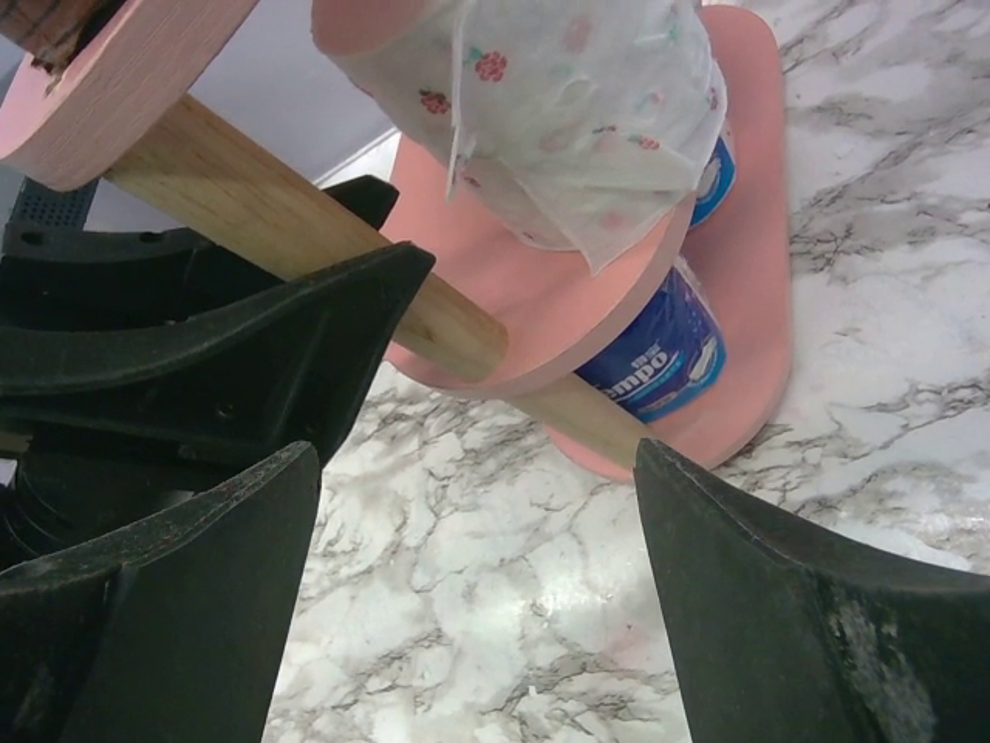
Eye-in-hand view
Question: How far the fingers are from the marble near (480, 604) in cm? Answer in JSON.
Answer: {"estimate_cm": 33.3}

